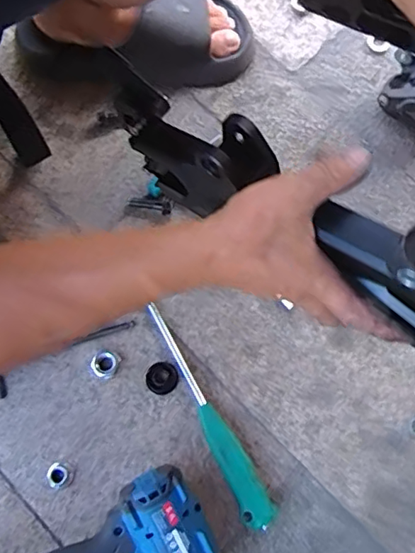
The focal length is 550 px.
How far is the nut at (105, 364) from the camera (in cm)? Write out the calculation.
Edge pixels: (90, 364), (119, 364)
Physical size: about 2.8 cm
Size in the image = 119 - 90 = 29 px
Depth = focal length * physical size / size in the image = 550 * 2.8 / 29 = 53.1 cm
